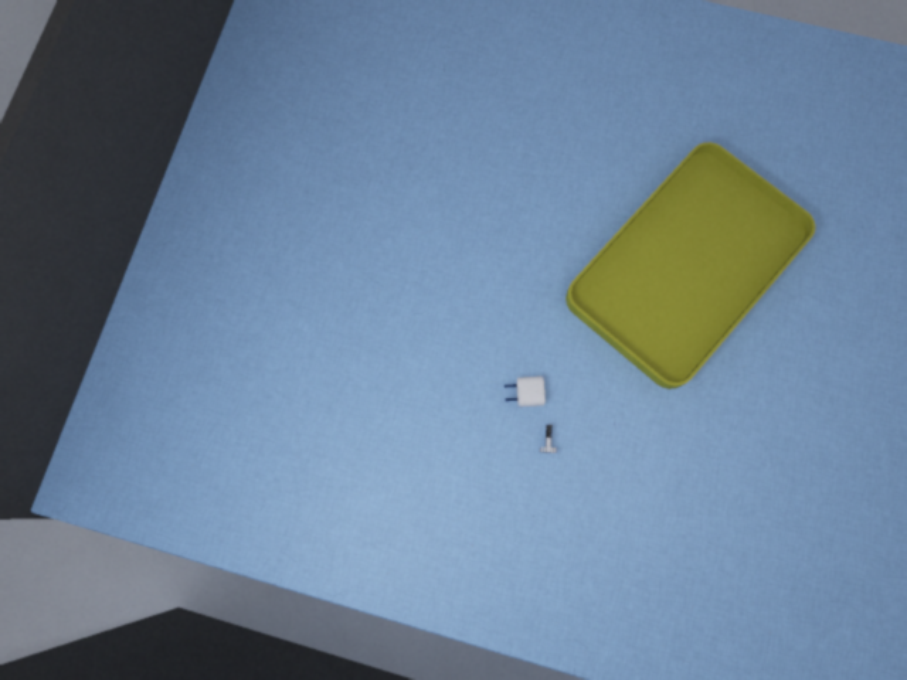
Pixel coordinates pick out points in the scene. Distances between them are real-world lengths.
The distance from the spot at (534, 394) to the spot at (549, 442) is 2.7 inches.
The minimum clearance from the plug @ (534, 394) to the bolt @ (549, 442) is 1.0 inches.
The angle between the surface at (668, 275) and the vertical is 90°.
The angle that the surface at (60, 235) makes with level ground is 90°.
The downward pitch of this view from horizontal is 77°.
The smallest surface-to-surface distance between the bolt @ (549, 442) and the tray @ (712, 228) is 5.6 inches.
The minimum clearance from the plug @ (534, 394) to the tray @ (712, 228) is 4.0 inches.
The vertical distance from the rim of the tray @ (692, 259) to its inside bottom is 1.0 inches.
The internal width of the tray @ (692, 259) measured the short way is 7.9 inches.
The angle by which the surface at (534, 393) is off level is 2°.
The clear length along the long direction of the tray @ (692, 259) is 12.7 inches.
